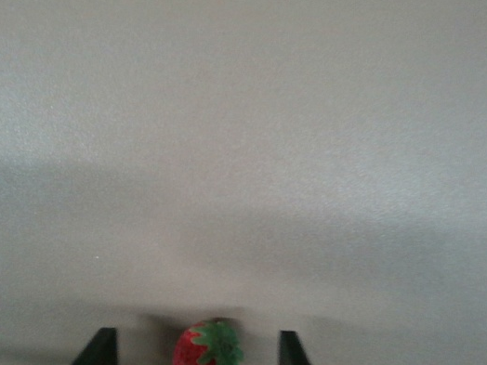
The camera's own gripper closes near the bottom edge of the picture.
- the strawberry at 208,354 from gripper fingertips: 0.008 m
